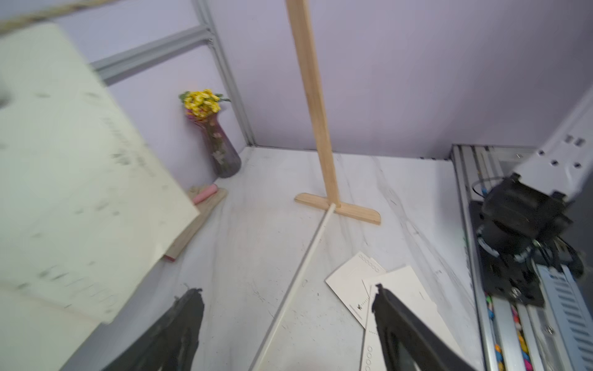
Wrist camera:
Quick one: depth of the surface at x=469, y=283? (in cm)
36.4 cm.
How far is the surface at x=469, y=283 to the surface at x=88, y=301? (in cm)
50.8 cm.
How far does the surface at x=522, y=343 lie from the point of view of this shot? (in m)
0.303 m.
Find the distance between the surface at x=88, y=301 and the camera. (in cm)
13.4 cm.
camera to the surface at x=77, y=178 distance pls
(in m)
0.121 m.
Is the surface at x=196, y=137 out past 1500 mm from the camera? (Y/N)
N.
